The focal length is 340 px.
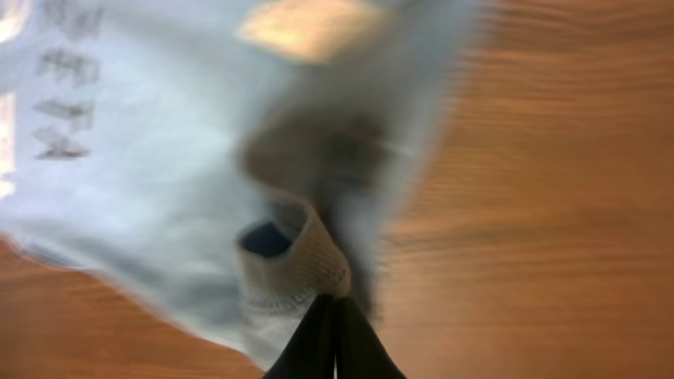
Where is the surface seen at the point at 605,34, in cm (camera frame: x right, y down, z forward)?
(11.1, -6.3, 13.9)

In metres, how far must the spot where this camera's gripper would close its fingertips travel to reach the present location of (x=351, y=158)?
0.08

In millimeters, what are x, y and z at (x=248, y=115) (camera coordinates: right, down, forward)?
(-35, -30, 140)

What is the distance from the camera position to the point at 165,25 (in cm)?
12.3

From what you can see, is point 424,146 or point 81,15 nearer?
point 81,15

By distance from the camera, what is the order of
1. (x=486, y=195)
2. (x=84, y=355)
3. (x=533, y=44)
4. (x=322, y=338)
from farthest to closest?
(x=84, y=355)
(x=486, y=195)
(x=533, y=44)
(x=322, y=338)

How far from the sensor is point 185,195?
14.6 centimetres

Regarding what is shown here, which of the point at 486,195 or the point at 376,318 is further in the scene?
the point at 376,318

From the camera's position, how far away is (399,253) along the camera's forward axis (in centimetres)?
18.3

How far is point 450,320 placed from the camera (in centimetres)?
19.3

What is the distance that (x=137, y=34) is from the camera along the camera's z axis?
0.12 m

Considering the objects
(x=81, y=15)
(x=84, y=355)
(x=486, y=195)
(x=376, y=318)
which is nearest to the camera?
(x=81, y=15)

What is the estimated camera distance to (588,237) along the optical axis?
0.552 feet

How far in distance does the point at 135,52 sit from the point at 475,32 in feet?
0.44

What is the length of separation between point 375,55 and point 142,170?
0.11 metres

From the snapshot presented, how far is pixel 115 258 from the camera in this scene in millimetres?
156

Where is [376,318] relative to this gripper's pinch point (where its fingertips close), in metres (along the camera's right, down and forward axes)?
(0.025, 0.041, 0.103)

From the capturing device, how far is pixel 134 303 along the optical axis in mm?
215

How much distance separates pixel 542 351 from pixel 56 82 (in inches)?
10.48

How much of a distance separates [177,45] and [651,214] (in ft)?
0.73

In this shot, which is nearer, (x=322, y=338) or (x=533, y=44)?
(x=322, y=338)

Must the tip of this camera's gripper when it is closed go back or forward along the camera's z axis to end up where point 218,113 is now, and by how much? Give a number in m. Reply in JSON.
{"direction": "forward", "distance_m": 0.042}

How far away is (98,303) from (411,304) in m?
0.20

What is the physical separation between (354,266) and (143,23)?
0.14 m

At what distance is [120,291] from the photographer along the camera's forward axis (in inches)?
8.38

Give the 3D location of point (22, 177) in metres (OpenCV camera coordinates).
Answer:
(-0.125, -0.004, 0.136)

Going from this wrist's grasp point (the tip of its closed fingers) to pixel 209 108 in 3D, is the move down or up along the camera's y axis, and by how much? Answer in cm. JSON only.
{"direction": "up", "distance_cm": 6.6}
